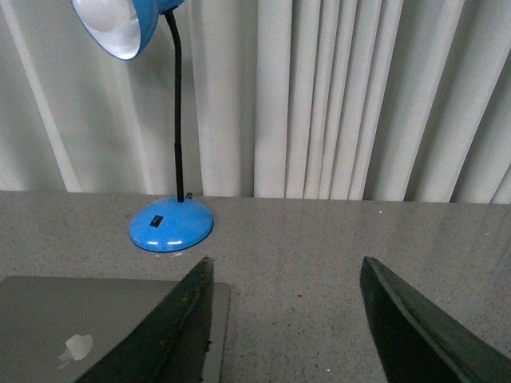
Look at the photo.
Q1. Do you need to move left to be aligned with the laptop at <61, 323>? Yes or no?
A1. yes

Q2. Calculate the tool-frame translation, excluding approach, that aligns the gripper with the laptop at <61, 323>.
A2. left 23.6 cm; down 24.4 cm

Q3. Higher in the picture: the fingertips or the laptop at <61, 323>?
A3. the fingertips

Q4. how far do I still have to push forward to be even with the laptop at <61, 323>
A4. approximately 16.7 cm

